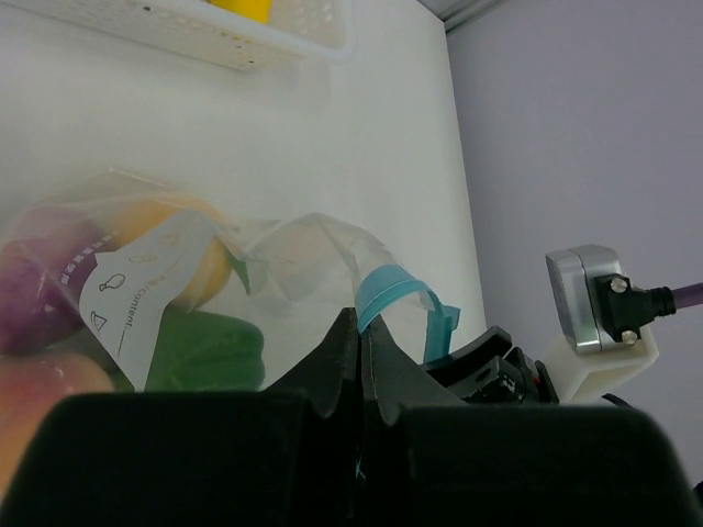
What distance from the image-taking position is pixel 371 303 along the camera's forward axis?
5.08 inches

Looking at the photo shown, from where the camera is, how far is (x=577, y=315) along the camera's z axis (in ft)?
0.571

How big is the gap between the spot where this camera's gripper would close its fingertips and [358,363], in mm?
53

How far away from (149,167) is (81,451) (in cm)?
33.6

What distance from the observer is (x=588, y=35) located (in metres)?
0.608

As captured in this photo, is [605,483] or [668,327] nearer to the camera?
[605,483]

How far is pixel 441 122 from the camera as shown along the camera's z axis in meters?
0.666

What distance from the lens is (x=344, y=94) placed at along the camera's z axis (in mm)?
507

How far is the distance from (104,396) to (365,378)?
59mm

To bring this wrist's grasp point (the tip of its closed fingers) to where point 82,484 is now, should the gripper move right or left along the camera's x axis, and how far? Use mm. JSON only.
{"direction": "left", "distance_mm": 20}

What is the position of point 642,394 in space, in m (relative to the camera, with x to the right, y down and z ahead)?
(0.373, 0.171, 0.556)

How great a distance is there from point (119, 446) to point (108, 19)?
0.349m

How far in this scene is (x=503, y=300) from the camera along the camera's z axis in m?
0.678

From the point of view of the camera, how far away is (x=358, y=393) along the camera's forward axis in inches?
3.42

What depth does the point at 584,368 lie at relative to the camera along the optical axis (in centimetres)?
17.7

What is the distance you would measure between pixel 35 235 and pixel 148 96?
0.488ft

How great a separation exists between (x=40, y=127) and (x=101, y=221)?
0.254ft

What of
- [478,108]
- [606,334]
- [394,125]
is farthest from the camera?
[478,108]

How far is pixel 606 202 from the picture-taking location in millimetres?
587

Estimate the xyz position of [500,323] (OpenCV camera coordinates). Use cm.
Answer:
(22.7, 9.4, 67.9)

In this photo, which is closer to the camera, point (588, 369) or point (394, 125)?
point (588, 369)

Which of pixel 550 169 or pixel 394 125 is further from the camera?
pixel 550 169

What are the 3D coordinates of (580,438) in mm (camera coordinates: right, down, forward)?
(17, 13, 32)

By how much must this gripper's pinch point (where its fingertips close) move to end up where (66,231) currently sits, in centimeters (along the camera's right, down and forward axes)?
(-17.4, -3.9, 10.3)

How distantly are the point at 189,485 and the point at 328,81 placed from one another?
514mm

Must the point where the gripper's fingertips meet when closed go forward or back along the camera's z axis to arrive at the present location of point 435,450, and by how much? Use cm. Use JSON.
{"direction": "back", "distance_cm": 11.8}

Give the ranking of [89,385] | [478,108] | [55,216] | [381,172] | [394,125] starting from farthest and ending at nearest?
[478,108], [394,125], [381,172], [55,216], [89,385]
